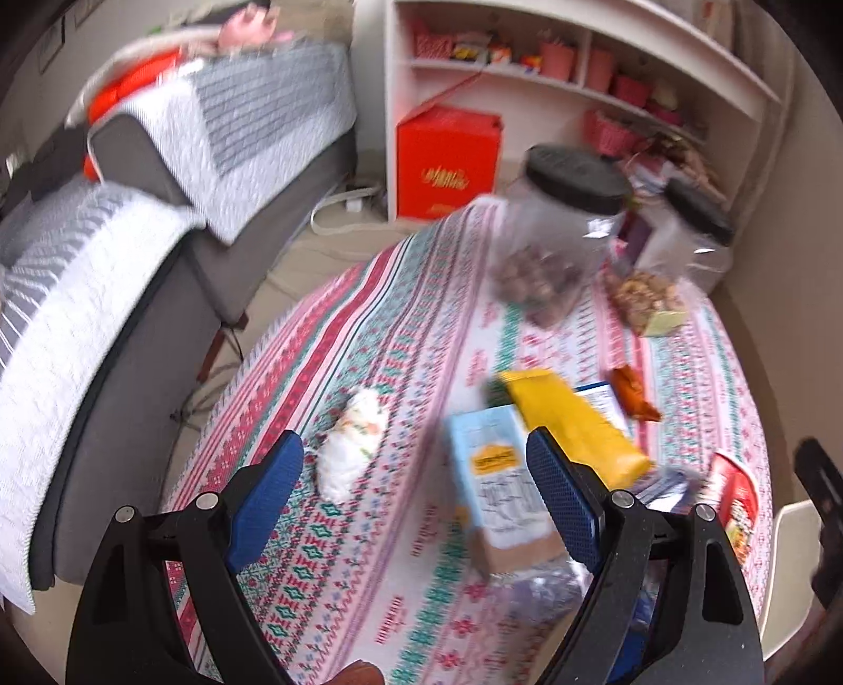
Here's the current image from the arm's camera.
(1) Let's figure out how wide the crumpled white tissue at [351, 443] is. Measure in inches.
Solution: about 1.5 inches
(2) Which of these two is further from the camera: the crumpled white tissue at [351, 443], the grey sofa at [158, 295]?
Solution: the grey sofa
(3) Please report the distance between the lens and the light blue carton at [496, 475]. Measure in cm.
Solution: about 17.6 centimeters
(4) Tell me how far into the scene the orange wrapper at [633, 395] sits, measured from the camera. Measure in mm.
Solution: about 249 millimeters
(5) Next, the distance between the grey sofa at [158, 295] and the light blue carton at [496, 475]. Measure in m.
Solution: about 0.504 meters
